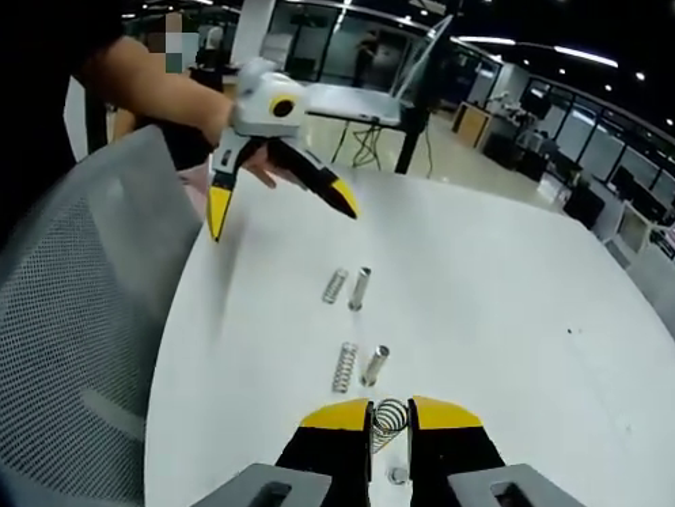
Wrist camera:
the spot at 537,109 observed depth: 366.8 centimeters
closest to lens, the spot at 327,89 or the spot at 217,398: The spot at 217,398
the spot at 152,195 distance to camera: 30.6 centimeters
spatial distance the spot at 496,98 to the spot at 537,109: 106.4 centimeters
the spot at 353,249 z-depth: 42.1 centimeters
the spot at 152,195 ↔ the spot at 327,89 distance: 58.5 centimeters
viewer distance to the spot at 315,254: 39.7 centimeters
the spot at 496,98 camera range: 451.4 centimeters
